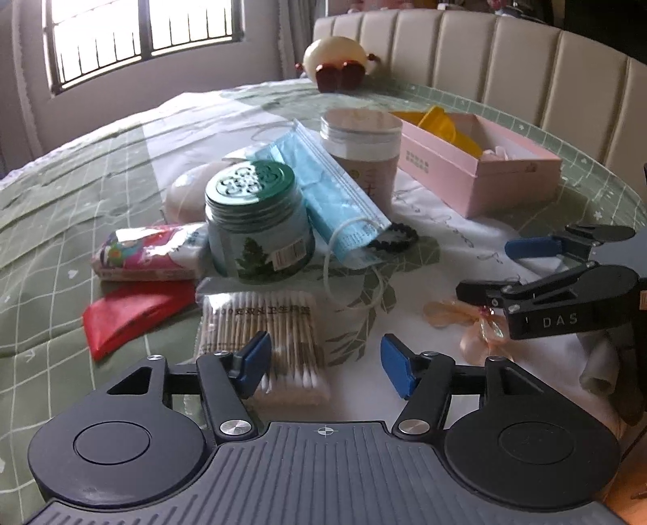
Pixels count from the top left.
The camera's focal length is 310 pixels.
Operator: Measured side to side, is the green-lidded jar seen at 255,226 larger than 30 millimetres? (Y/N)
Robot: Y
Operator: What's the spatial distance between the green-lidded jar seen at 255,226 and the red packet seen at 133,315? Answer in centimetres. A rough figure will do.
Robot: Looks like 11 centimetres.
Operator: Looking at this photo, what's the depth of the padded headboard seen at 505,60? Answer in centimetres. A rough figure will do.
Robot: 53 centimetres or so.
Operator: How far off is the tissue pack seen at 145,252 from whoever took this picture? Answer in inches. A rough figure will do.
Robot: The camera is 8 inches from the tissue pack seen at 145,252.
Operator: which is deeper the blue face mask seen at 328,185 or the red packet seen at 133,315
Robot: Farther: the blue face mask
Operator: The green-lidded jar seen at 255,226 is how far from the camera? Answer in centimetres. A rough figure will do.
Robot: That's 19 centimetres.
